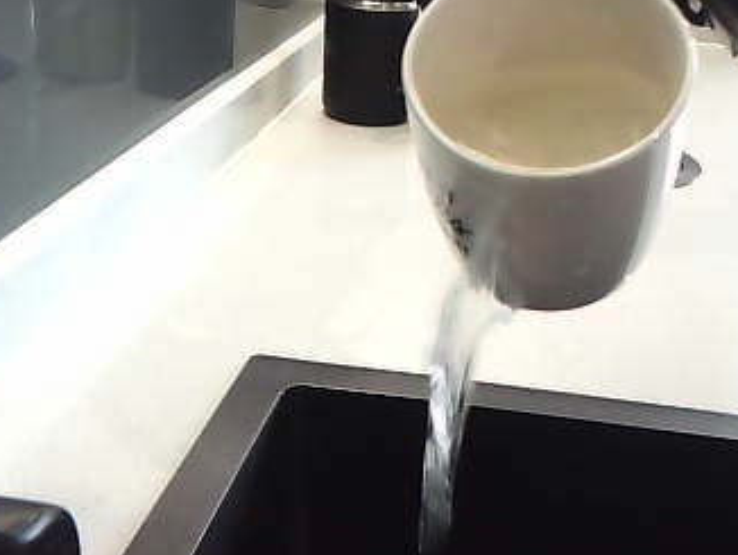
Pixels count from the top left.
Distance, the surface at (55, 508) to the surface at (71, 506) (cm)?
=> Just about 16.3 cm.
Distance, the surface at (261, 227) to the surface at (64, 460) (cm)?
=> Just about 27.7 cm.
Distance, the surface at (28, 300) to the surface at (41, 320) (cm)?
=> Just about 1.9 cm.
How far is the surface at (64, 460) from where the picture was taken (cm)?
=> Depth: 46.6 cm.
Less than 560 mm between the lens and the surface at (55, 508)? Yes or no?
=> yes
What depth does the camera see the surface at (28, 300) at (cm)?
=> About 53.5 cm from the camera.
